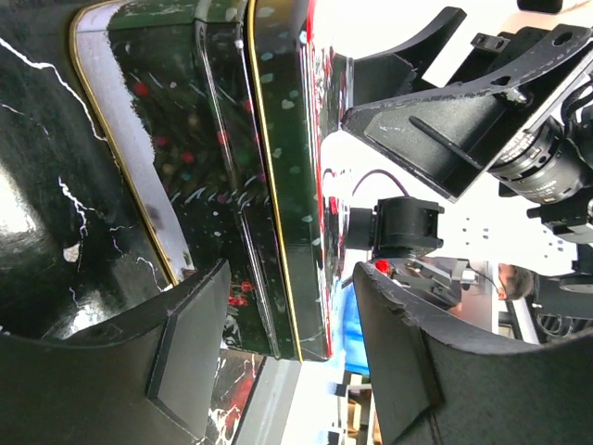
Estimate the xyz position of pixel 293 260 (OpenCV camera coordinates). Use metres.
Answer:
(-0.002, 0.013, 0.138)

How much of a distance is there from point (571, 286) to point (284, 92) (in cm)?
55.3

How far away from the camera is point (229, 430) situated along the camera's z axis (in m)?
0.244

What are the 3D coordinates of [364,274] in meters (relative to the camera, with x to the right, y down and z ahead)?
(0.025, 0.018, 0.135)

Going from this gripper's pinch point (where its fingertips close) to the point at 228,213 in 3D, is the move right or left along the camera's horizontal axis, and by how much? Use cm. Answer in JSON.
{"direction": "left", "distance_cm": 2.4}

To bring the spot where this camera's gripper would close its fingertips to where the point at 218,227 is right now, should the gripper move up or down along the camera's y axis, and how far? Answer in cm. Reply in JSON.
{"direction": "up", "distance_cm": 1.9}

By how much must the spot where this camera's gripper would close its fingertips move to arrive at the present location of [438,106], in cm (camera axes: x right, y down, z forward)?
(7.6, -8.3, 4.0)

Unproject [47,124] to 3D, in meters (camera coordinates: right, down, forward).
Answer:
(-0.071, -0.029, 0.101)

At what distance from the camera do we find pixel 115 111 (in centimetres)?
11.6

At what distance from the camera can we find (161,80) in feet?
0.349

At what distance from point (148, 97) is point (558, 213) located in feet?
1.061

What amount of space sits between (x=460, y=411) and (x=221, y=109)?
3.77 inches

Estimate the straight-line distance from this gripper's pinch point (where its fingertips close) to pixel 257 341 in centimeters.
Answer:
4.9

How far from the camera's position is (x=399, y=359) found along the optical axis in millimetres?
89

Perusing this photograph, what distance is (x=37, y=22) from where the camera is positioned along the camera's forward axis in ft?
0.317

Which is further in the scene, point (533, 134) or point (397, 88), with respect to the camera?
point (397, 88)

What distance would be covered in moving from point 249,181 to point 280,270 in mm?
40

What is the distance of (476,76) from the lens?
25.0 centimetres

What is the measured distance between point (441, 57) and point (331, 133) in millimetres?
199

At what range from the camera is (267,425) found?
318 millimetres

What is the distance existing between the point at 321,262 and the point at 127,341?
85mm

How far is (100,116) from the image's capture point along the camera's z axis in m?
0.118

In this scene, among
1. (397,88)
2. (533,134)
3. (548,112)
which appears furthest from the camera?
(397,88)

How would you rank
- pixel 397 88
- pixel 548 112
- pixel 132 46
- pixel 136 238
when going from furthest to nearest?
pixel 397 88, pixel 548 112, pixel 136 238, pixel 132 46

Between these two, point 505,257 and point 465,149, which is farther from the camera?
point 505,257

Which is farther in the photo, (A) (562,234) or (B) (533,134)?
(A) (562,234)

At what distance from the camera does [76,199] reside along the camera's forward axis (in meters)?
0.113
